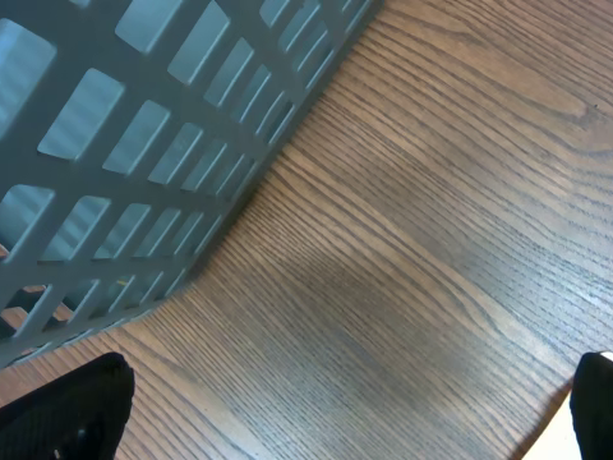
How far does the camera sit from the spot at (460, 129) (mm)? 247
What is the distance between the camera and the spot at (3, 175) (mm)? 108
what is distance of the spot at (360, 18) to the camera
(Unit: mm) 230
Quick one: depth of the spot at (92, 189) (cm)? 13.5
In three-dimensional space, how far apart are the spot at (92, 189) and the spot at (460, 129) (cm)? 20.2
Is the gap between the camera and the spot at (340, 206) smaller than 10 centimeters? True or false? False
